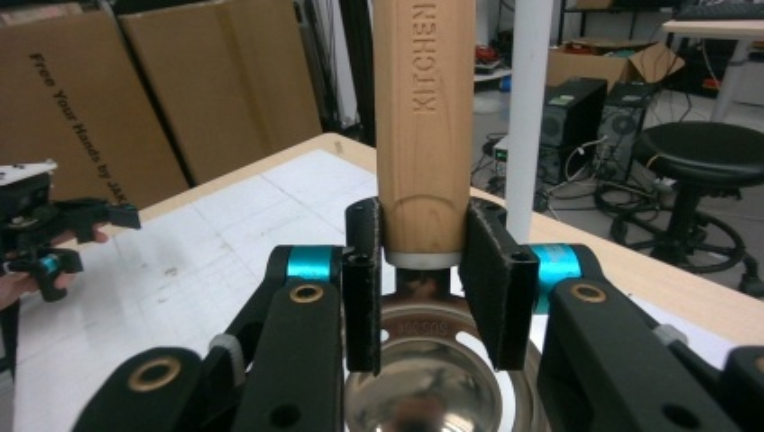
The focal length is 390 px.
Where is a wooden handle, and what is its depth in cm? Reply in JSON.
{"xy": [422, 27], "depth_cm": 9.1}
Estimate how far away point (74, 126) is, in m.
1.604
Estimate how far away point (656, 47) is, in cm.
217.2
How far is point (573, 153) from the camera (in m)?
1.616
